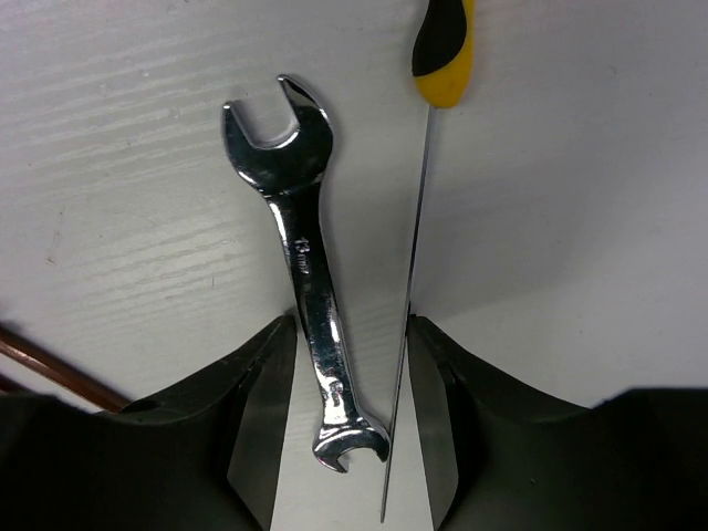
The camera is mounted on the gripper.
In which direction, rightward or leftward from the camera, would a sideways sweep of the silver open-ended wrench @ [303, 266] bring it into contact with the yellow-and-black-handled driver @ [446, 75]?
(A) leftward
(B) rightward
B

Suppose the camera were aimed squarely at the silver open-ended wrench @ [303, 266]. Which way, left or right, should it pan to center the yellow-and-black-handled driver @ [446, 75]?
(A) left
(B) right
B

